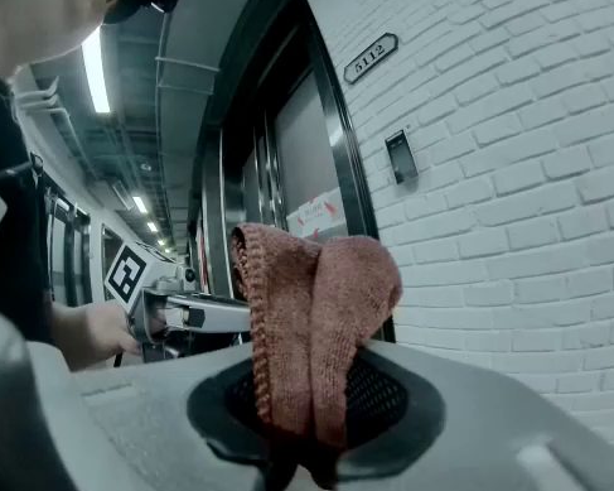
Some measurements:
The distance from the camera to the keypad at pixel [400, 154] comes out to 485mm.
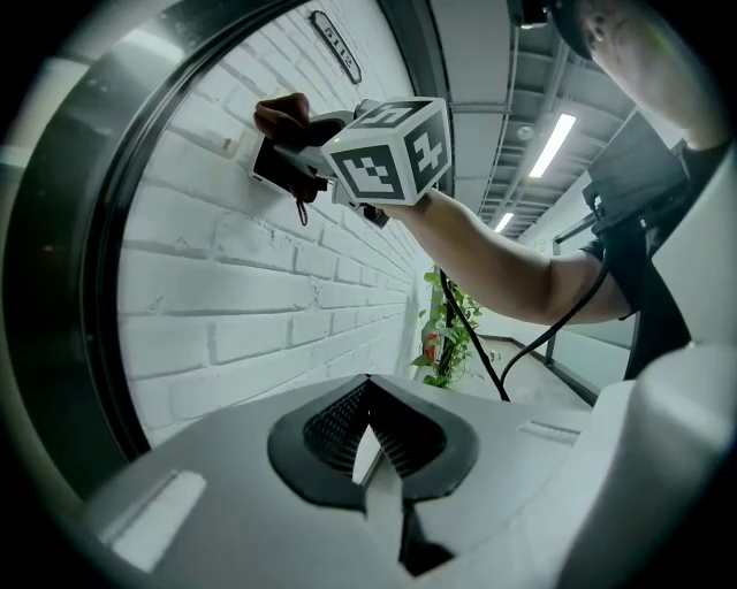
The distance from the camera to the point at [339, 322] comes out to 425mm.
